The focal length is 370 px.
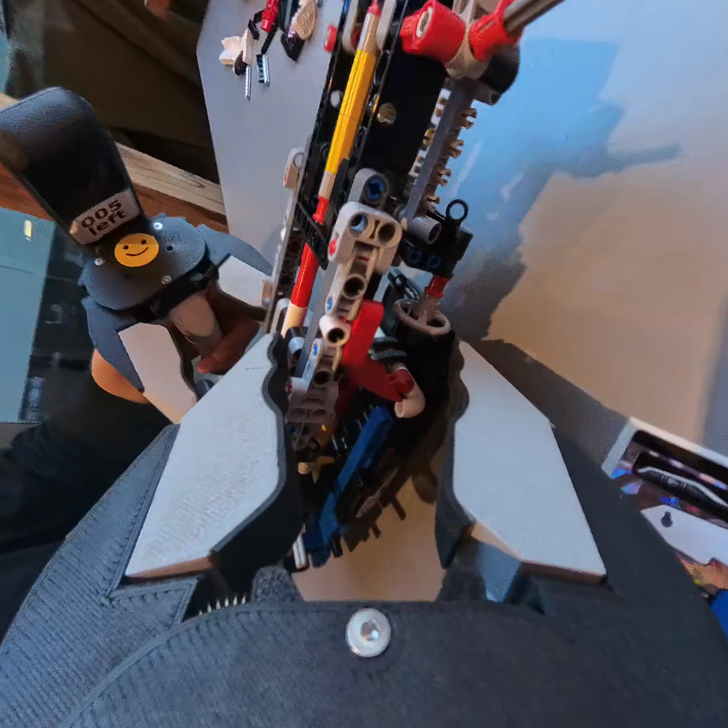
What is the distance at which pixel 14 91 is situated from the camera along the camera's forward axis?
105.7cm

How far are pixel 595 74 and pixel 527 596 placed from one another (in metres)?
0.176

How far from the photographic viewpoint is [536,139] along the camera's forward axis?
156mm

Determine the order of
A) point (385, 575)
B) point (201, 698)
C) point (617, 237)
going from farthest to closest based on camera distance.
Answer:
point (385, 575) → point (617, 237) → point (201, 698)

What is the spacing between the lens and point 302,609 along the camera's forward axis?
0.051m

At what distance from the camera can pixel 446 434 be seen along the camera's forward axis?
0.172 meters

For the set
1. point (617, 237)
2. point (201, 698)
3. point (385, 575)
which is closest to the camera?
point (201, 698)

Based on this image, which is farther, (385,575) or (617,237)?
(385,575)

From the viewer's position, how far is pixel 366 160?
0.346 ft

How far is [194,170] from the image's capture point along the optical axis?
1.355 metres

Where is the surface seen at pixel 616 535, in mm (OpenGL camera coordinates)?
(45, -31, -65)

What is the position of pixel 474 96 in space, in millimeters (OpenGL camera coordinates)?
(30, 72, -103)

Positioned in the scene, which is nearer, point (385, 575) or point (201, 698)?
point (201, 698)

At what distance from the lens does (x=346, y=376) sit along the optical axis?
127 mm

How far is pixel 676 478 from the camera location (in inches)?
4.22

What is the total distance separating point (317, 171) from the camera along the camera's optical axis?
0.136 m

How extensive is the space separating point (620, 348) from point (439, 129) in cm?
9.0

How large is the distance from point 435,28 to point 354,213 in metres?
0.042

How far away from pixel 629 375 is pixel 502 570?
3.55 inches

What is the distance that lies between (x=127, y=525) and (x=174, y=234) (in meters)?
0.223

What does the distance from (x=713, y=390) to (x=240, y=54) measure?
56.6cm

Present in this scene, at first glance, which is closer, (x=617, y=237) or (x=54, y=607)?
(x=54, y=607)

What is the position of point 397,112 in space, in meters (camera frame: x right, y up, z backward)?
(0.009, 0.066, -0.100)
